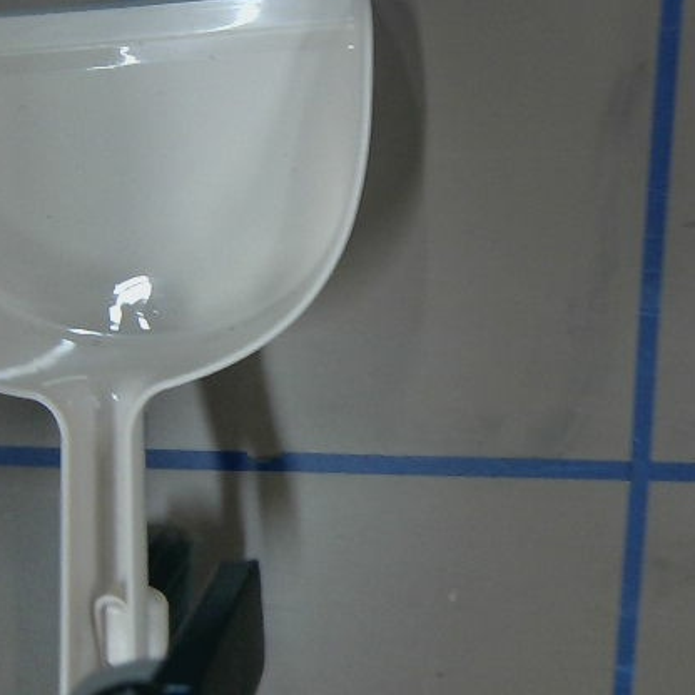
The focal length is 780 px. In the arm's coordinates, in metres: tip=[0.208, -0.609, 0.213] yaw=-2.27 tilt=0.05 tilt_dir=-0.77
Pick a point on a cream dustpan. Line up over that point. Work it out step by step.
Cream dustpan: pixel (131, 181)
Spot straight below the gripper: (465, 394)
Error right in the picture ~ -0.153 m
Error up in the picture ~ 0.104 m
Picture right, in the arm's axes = (cos(yaw), sin(yaw)) = (cos(-2.27), sin(-2.27)) = (-0.644, -0.765)
Picture up, in the arm's axes = (-sin(yaw), cos(yaw)) = (0.765, -0.644)
Move = error right * picture right + error up * picture up = -0.153 * (-0.644, -0.765) + 0.104 * (0.765, -0.644) = (0.178, 0.050) m
Target = tip + move = (0.208, -0.609) + (0.178, 0.050) = (0.386, -0.559) m
Length of the move = sqrt(0.178**2 + 0.050**2) = 0.185 m
Lined up before moving (within 0.02 m)? 0.185 >= 0.02, so no
